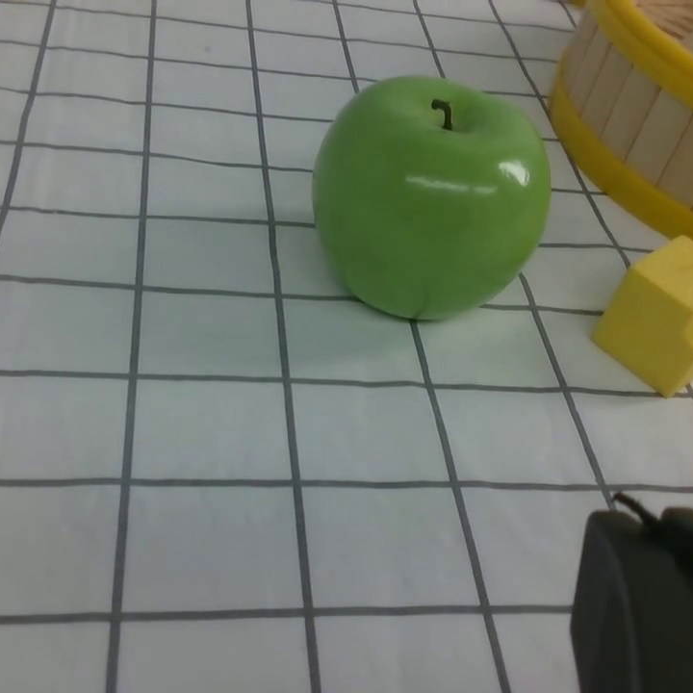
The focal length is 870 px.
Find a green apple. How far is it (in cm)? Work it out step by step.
Position in the image: (431, 169)
Edge pixels: (390, 313), (465, 87)
Size in the image = √((465 − 390)² + (313 − 87)²) = 238 px
Physical size ≈ 7.7 cm
Depth = focal length × physical size ÷ size in the image = 870 × 7.7 ÷ 238 = 28.1 cm
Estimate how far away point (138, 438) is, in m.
0.25
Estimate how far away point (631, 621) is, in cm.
9.3
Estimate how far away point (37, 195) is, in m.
0.32
